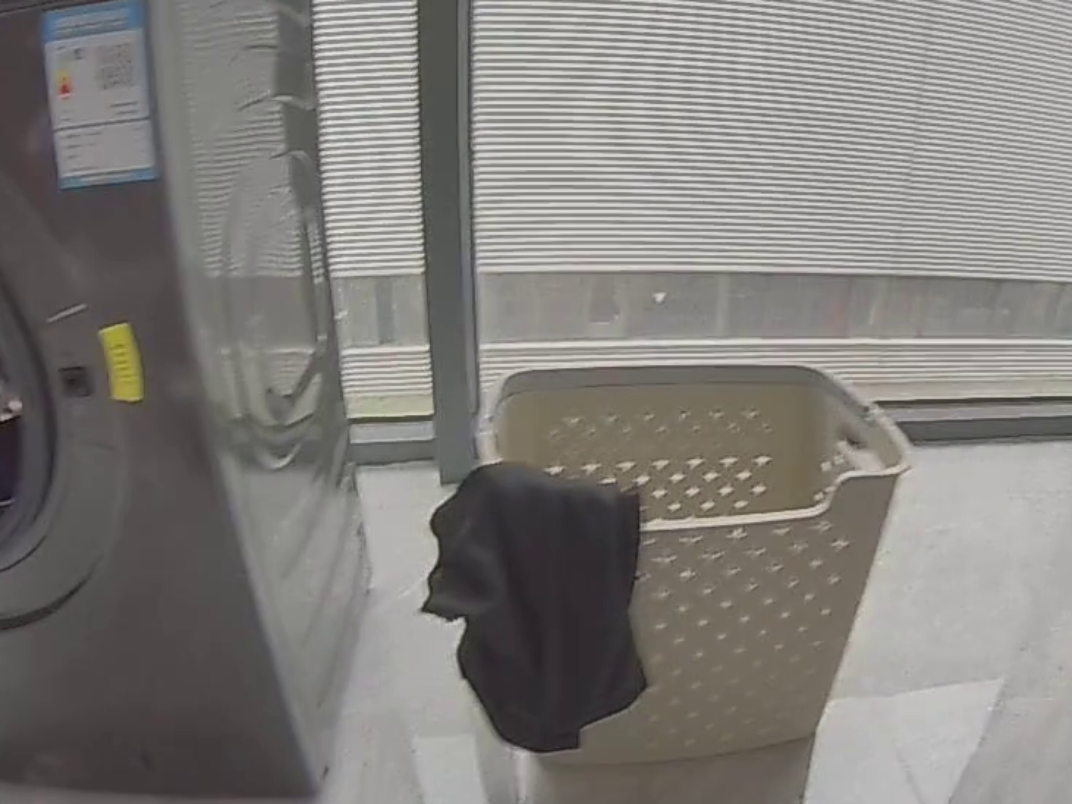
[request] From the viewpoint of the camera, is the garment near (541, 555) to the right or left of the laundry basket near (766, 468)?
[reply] left
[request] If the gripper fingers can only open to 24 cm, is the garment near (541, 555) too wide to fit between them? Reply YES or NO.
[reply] NO
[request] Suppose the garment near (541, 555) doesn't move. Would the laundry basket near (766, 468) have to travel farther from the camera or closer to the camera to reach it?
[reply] closer
